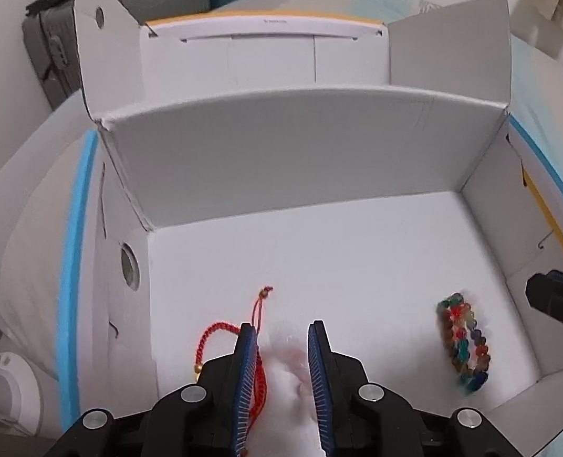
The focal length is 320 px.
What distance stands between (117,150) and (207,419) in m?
0.184

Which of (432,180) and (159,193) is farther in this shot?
(432,180)

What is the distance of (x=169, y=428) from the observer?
0.191ft

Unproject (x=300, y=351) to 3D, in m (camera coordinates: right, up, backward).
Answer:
(0.013, -0.088, -0.219)

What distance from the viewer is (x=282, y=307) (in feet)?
0.780

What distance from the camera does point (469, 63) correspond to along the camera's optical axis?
267 mm

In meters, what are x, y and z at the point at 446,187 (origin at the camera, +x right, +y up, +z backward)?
(0.177, 0.047, -0.314)

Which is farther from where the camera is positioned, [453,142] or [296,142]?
[453,142]

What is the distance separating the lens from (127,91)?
10.13 inches

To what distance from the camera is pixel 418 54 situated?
35.0cm

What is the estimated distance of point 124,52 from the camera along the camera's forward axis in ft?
0.837

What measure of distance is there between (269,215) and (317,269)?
0.066 metres

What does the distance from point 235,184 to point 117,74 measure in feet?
0.473

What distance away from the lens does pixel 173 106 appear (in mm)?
182

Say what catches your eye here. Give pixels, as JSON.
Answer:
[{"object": "red cord bracelet", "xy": [225, 338]}]

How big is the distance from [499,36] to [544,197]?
0.160 metres

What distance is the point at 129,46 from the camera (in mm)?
280

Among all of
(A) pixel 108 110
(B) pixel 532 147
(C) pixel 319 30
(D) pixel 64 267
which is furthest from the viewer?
(C) pixel 319 30
